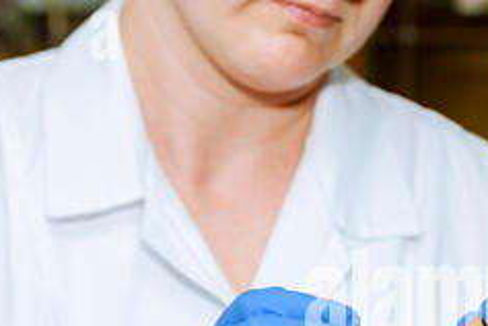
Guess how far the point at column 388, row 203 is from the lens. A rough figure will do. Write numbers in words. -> One hundred six centimetres
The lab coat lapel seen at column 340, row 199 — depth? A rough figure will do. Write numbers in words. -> One hundred two centimetres
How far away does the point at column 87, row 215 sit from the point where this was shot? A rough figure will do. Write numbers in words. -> One hundred two centimetres
